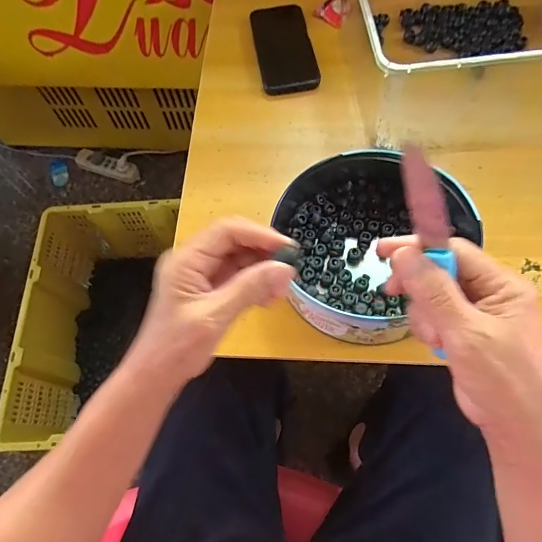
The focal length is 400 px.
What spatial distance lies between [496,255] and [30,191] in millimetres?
1201

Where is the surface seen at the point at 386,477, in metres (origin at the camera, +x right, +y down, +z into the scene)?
(0.132, 0.237, 0.451)

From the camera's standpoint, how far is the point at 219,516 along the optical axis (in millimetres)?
457

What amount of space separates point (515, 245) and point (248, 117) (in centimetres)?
36.3

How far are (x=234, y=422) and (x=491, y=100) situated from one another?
0.526 m

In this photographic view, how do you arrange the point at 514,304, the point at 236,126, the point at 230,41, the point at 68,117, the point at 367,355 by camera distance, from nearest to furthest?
the point at 514,304
the point at 367,355
the point at 236,126
the point at 230,41
the point at 68,117

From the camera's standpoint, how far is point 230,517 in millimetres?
463

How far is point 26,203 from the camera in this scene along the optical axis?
1.138 m

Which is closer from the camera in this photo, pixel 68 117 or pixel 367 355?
pixel 367 355

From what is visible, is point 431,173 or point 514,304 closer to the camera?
point 514,304

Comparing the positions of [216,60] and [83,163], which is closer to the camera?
[216,60]

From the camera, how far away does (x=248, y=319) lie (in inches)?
16.46

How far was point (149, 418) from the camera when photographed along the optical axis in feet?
0.930

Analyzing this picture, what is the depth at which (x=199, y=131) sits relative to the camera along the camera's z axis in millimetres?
527

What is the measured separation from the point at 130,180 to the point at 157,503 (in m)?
0.916

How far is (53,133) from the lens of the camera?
1096 mm

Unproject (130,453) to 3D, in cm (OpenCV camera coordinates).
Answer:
(-10.2, 13.3, 28.9)

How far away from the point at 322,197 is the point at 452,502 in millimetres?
347

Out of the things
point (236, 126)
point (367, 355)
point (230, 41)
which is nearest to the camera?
point (367, 355)

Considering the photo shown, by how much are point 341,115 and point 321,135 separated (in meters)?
0.043

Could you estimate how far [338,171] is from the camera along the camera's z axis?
459 mm

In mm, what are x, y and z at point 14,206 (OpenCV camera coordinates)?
(-716, -180, 1121)

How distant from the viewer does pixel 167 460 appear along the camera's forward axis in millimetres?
436
